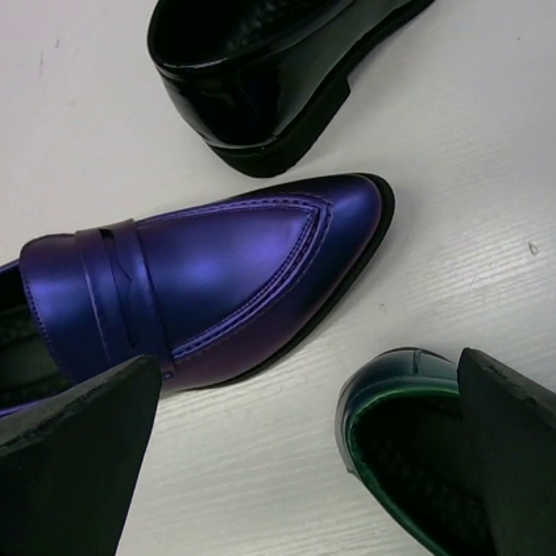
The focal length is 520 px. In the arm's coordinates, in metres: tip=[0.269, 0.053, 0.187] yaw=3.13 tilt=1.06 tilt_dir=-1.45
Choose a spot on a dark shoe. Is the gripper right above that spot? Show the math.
Dark shoe: pixel (253, 55)
Going straight down, the gripper lands at: (356, 371)
Gap right in the picture ~ -0.041 m
Gap up in the picture ~ 0.144 m
Picture right, in the arm's axes = (cos(yaw), sin(yaw)) = (cos(3.13), sin(3.13)) = (-1.000, 0.012)
Picture up, in the arm's axes = (-sin(yaw), cos(yaw)) = (-0.012, -1.000)
Move = gap right * picture right + gap up * picture up = -0.041 * (-1.000, 0.012) + 0.144 * (-0.012, -1.000) = (0.039, -0.144) m
Goal = tip + move = (0.269, 0.053) + (0.039, -0.144) = (0.308, -0.091) m
Length of the move = sqrt(0.039**2 + (-0.144)**2) = 0.149 m
Lined up (within 0.02 m)? 0.149 >= 0.02, so no
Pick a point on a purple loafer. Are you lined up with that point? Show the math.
Purple loafer: pixel (212, 287)
Going straight down, the gripper lands at: (356, 371)
Gap right in the picture ~ -0.078 m
Gap up in the picture ~ 0.044 m
Picture right, in the arm's axes = (cos(yaw), sin(yaw)) = (cos(3.13), sin(3.13)) = (-1.000, 0.012)
Picture up, in the arm's axes = (-sin(yaw), cos(yaw)) = (-0.012, -1.000)
Move = gap right * picture right + gap up * picture up = -0.078 * (-1.000, 0.012) + 0.044 * (-0.012, -1.000) = (0.077, -0.045) m
Goal = tip + move = (0.269, 0.053) + (0.077, -0.045) = (0.346, 0.008) m
Length of the move = sqrt(0.077**2 + (-0.045)**2) = 0.089 m
Lined up (within 0.02 m)? 0.089 >= 0.02, so no
